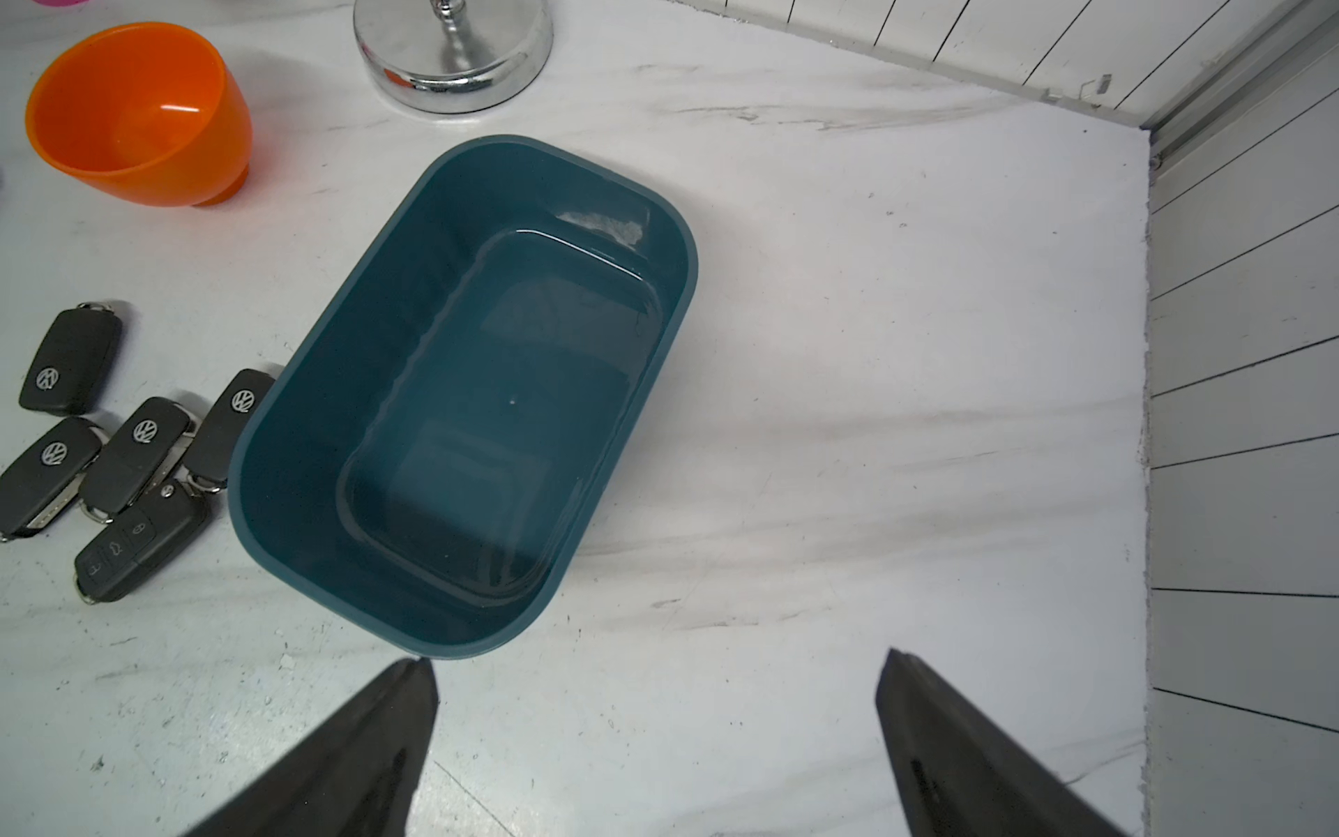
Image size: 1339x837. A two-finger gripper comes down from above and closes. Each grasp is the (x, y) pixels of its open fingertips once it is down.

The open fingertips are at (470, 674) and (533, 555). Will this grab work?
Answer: No

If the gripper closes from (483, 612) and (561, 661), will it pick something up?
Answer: No

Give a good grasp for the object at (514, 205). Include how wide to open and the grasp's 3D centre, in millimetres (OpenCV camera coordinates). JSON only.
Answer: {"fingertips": [[579, 448], [650, 492]], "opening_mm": 44, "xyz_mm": [-20, 26, 251]}

